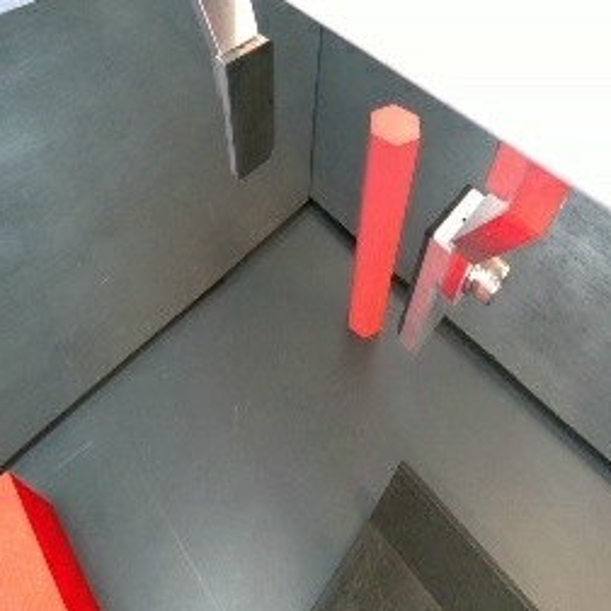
What's the distance from my viewpoint to the spot at (607, 330)? In metres, please. Format: JSON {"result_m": 0.282}
Is the spot at (493, 321) set back farther from the camera than the spot at (374, 507)? Format: JSON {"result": true}
From the camera, how far is the spot at (78, 221)? In metres, please. Format: JSON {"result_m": 0.296}
i need the depth for the spot at (23, 381)
In metres, please. Format: JSON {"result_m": 0.280}
Depth estimate for the spot at (425, 476), please. In metres, please. Format: JSON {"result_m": 0.283}
Give me the depth of the spot at (86, 90). In metres, please. Format: JSON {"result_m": 0.297}
How much is the distance from the spot at (607, 330) to the spot at (493, 321)? In metres, please. Format: JSON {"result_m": 0.076}
